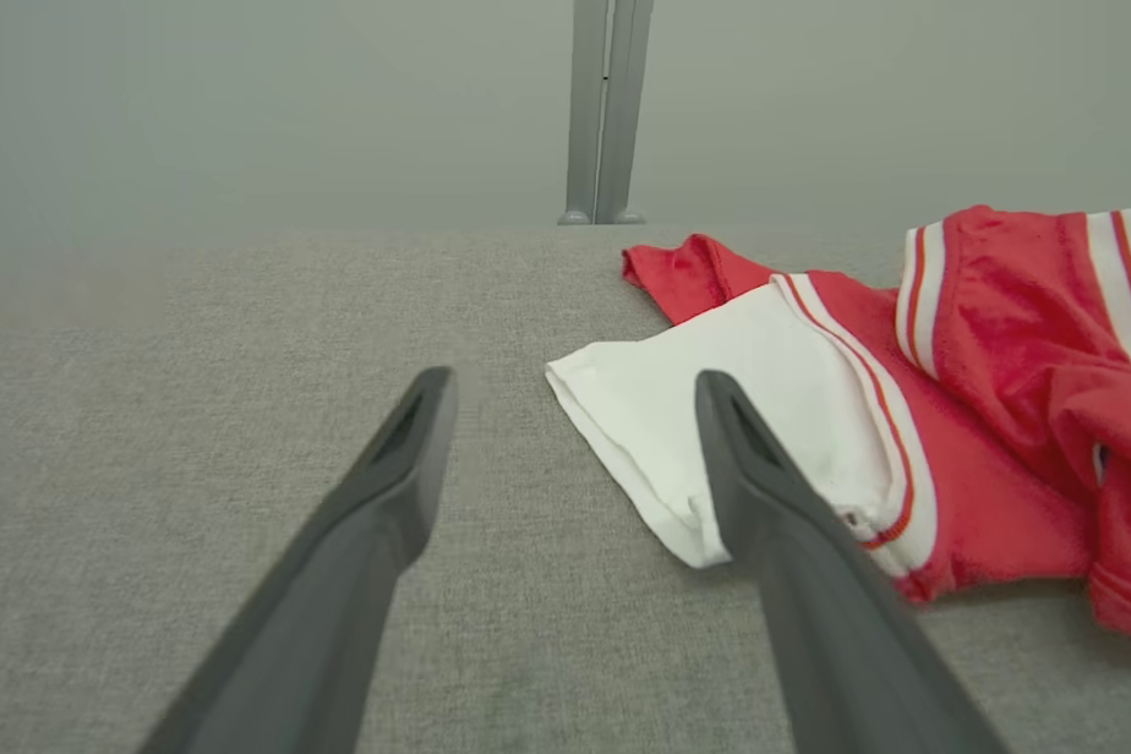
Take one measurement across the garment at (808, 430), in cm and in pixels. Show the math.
Actual size ≈ 18.0 cm
Endpoints: (552, 363), (1073, 500)
Apparent size = sqrt((1073 - 552)^2 + (500 - 363)^2) = 539 px
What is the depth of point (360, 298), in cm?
29.7
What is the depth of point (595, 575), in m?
0.180
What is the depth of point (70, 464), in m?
0.207
